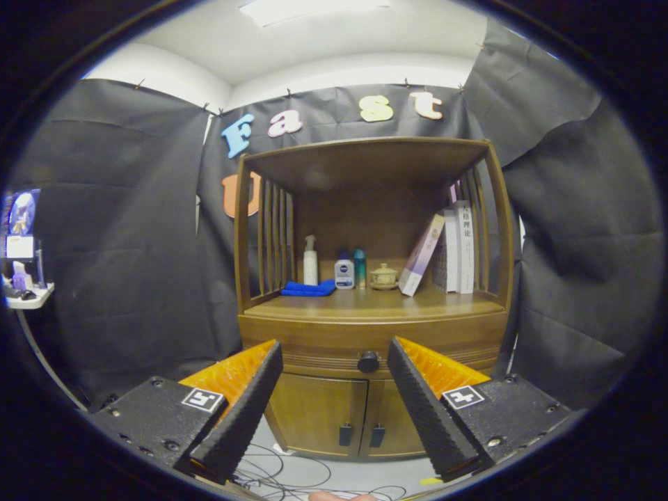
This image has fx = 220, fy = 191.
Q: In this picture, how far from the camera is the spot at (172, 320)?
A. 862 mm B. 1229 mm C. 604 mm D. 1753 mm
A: A.
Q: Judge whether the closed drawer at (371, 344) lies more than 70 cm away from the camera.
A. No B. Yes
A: A.
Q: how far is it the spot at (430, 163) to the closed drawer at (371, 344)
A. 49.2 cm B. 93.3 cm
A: A.
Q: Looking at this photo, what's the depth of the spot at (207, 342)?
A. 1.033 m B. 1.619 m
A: A.
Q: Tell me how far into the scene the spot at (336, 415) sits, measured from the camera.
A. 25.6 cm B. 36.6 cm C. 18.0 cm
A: B.
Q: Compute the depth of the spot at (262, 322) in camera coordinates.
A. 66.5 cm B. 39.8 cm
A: B.
